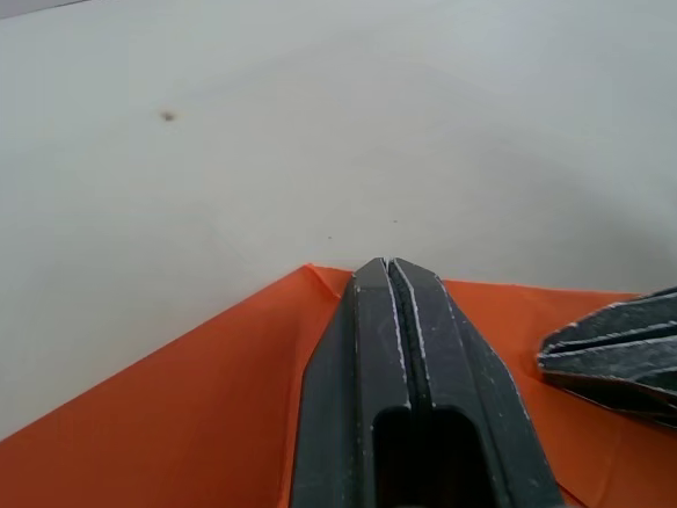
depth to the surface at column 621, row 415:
10 cm.
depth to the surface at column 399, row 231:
13 cm.
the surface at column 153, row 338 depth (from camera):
10 cm.
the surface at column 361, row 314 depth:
7 cm.
